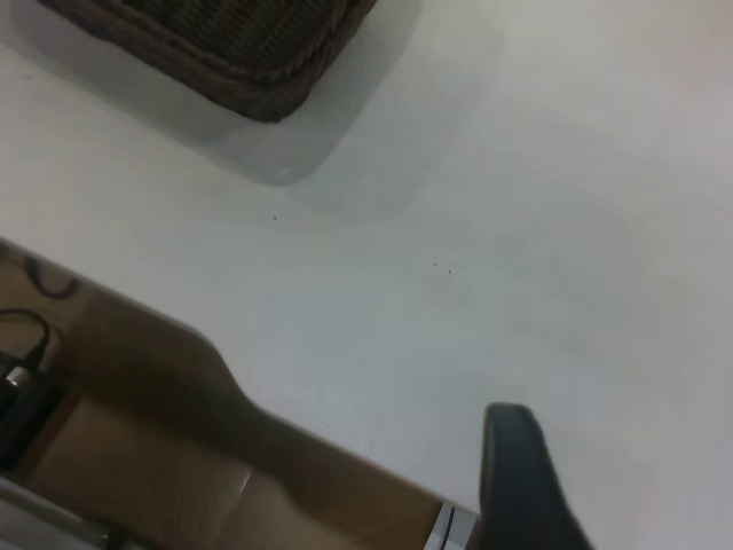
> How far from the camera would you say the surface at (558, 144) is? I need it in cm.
47.0cm
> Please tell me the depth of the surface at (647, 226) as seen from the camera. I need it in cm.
45.5cm
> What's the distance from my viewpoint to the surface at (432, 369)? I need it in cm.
41.4cm
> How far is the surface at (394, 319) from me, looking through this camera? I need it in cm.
42.2cm
